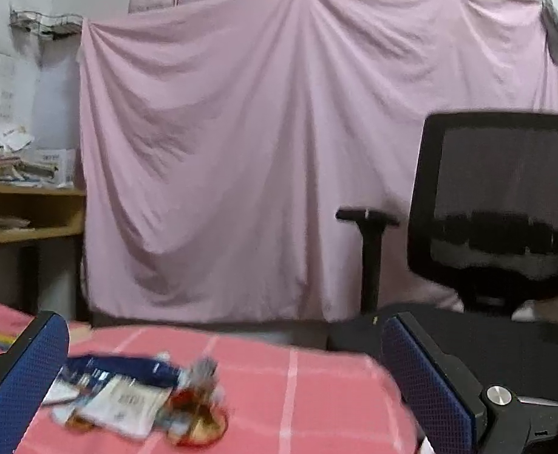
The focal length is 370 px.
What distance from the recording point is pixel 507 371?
462 millimetres

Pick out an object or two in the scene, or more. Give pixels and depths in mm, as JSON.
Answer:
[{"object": "red wrapper", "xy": [197, 413], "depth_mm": 266}]

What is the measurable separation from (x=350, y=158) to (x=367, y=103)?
19.2 centimetres

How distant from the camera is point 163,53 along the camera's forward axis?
116.6cm

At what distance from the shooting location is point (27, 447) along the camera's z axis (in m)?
0.204

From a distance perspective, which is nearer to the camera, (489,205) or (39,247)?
(489,205)

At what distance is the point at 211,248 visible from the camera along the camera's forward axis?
1.190m

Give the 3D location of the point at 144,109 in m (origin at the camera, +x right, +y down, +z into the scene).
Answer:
(-0.454, -0.401, 1.171)

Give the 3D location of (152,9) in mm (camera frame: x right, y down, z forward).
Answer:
(-460, -830, 1189)

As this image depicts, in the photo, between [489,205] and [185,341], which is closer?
[185,341]

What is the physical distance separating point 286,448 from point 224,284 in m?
0.951

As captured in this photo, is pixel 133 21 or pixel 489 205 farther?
pixel 133 21

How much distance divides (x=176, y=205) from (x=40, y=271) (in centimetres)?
67.6

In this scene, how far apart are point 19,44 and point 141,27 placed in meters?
0.531

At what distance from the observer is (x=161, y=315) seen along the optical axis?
3.983 feet

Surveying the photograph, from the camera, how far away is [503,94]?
3.564ft

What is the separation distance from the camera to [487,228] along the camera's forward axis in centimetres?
80.8

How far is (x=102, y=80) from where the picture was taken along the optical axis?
1.170m
